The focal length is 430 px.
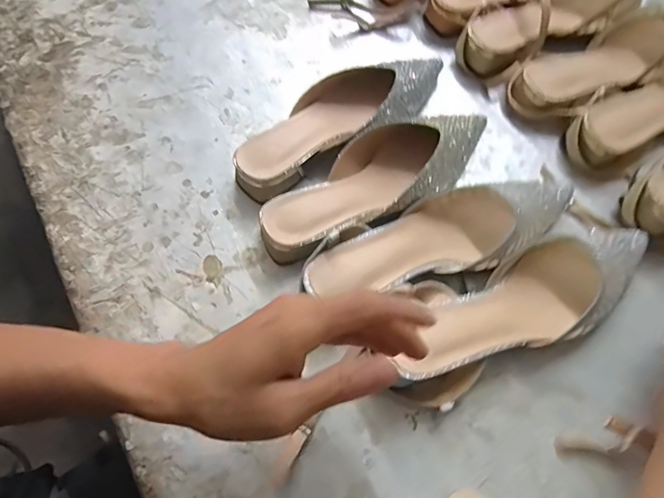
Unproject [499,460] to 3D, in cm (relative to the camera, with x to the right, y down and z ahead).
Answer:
(13.0, 16.4, 33.6)

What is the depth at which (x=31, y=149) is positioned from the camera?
0.437 m

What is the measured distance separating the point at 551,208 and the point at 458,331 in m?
0.162

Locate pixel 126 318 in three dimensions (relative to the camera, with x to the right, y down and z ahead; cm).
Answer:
(-17.7, 6.0, 37.2)

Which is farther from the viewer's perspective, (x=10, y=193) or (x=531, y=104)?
(x=10, y=193)

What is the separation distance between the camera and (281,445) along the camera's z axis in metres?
0.330

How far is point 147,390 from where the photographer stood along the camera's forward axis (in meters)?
0.233

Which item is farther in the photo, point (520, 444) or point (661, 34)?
point (661, 34)

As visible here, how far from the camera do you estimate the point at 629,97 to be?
0.450 metres

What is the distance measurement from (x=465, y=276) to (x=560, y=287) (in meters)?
0.086

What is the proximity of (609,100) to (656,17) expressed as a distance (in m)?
0.177

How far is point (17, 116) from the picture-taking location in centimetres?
45.3

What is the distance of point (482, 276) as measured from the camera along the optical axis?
380mm

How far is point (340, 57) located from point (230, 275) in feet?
1.005

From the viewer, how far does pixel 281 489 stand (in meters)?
0.319

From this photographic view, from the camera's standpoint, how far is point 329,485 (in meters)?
0.322

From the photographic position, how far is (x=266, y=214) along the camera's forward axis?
37.7 cm

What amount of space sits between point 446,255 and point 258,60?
313mm

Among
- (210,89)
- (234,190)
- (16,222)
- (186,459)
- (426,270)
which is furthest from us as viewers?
(16,222)

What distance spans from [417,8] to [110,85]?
37.4cm

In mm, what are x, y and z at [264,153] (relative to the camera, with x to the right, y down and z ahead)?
(-63, -89, 405)

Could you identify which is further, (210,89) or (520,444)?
(210,89)

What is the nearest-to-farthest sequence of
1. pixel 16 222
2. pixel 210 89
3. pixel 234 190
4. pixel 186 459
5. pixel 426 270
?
pixel 186 459 → pixel 426 270 → pixel 234 190 → pixel 210 89 → pixel 16 222
